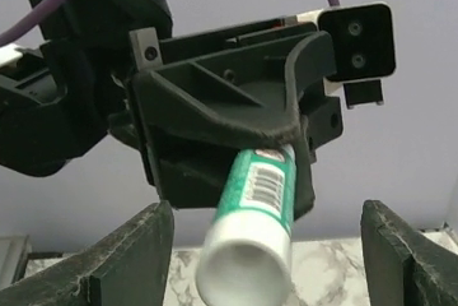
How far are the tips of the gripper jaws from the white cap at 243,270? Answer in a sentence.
Distance from the claw tips to the white cap at 243,270 is estimated at 0.049 metres.
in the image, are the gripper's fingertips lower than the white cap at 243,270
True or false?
False.
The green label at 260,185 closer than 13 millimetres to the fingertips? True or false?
False.
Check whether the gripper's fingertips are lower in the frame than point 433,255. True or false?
False.
